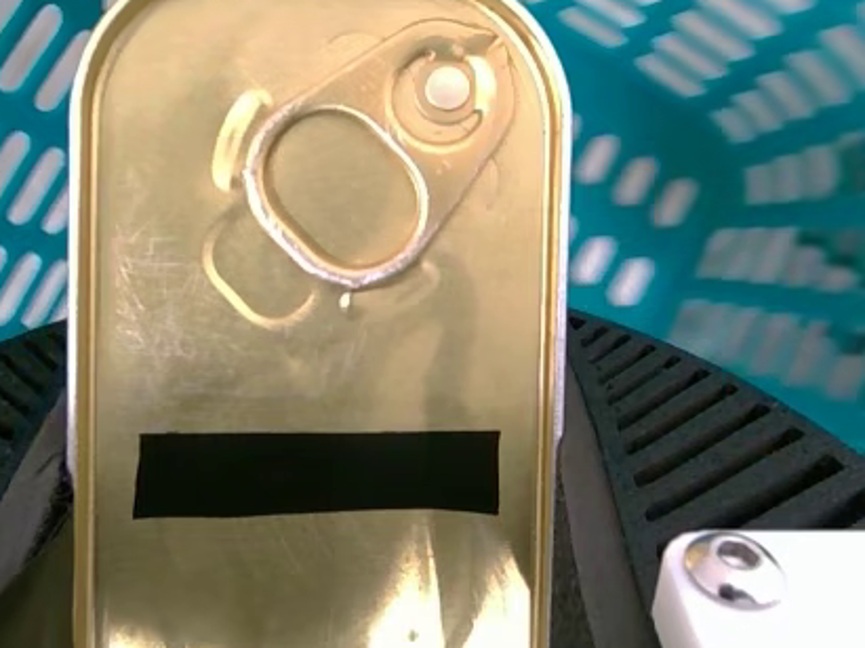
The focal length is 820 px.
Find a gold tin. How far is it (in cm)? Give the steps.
Location: (325, 611)
Opposite edges: (68, 363), (562, 368)
Span in pixels = sqrt((562 - 68)^2 + (368 - 363)^2) = 494 px
Real span: about 5.8 cm
Distance from the camera = focal length * real span / span in pixels = 820 * 5.8 / 494 = 9.6 cm
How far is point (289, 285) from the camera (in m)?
0.096
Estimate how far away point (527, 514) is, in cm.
9.8
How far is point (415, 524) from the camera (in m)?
0.097
